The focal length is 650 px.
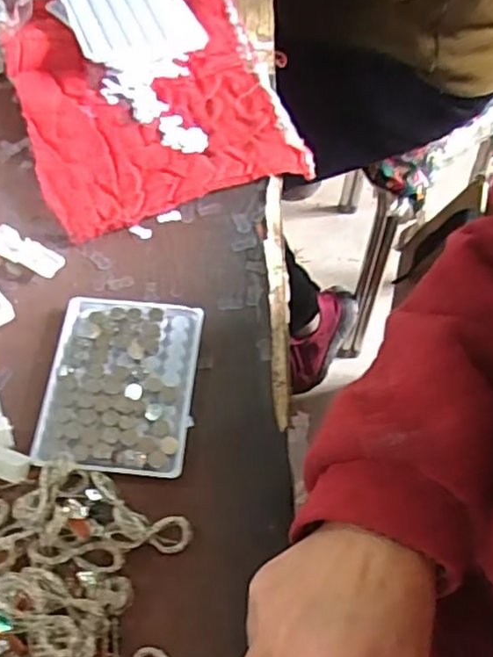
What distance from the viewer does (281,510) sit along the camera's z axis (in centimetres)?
38.8

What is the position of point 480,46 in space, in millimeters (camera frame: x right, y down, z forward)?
(272, -323, 826)

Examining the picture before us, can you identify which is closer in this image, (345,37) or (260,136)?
(260,136)

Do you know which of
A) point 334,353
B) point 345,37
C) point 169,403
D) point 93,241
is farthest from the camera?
point 334,353

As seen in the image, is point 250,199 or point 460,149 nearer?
point 250,199

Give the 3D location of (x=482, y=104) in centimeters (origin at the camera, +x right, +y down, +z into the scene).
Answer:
(31.1, -29.0, 92.2)

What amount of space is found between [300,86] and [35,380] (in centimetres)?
57.5

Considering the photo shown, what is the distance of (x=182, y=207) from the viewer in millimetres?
522

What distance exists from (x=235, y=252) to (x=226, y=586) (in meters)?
0.249

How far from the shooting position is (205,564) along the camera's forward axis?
0.366 m

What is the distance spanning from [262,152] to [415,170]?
1.524 ft

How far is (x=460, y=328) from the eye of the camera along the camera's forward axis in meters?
0.347

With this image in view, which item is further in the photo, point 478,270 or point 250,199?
point 250,199

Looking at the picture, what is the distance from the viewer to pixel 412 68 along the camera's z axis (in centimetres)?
83.1

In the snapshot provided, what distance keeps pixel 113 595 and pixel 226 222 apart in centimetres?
29.2

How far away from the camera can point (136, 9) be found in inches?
24.69

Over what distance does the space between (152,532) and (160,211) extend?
256mm

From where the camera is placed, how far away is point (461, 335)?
0.346 m

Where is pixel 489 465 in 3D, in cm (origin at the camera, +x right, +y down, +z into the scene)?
(11.2, 6.4, 29.8)

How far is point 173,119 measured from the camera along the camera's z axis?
574 mm

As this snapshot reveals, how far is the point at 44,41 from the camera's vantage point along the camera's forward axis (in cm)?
60.6

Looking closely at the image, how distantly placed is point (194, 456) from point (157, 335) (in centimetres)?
9.4

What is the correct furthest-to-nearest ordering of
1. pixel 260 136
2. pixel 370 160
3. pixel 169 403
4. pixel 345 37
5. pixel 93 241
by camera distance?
pixel 370 160, pixel 345 37, pixel 260 136, pixel 93 241, pixel 169 403
